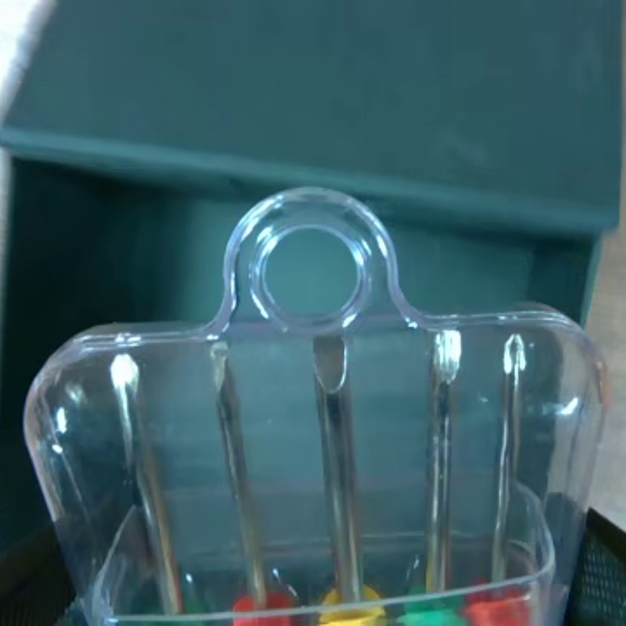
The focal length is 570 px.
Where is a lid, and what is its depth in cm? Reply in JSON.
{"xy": [428, 105], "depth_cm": 18.5}
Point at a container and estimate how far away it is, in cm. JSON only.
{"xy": [204, 484], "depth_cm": 7.4}
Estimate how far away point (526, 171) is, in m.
0.175
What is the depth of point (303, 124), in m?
0.183
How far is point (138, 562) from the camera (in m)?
0.073
